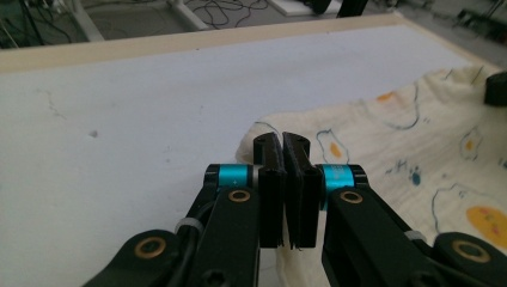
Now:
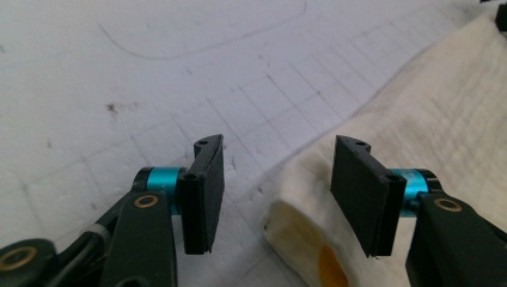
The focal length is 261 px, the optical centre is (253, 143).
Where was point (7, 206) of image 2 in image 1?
out of view
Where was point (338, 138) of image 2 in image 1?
on the gripper
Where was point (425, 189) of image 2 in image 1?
on the gripper
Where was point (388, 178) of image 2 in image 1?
on the gripper
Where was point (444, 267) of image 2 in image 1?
on the gripper
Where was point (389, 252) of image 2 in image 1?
on the gripper
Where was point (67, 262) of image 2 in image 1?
on the gripper
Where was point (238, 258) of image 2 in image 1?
out of view
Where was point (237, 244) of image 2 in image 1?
out of view
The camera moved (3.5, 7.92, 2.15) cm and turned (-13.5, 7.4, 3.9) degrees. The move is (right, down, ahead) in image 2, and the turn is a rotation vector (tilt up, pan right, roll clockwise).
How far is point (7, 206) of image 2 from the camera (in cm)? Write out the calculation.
Same point in image 1: out of view, so can't triangulate
Depth by eye ~ 8.9 cm
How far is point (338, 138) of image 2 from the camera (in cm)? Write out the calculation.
Same point in image 1: it moves with the camera, so can't triangulate
Depth by eye ~ 9.7 cm
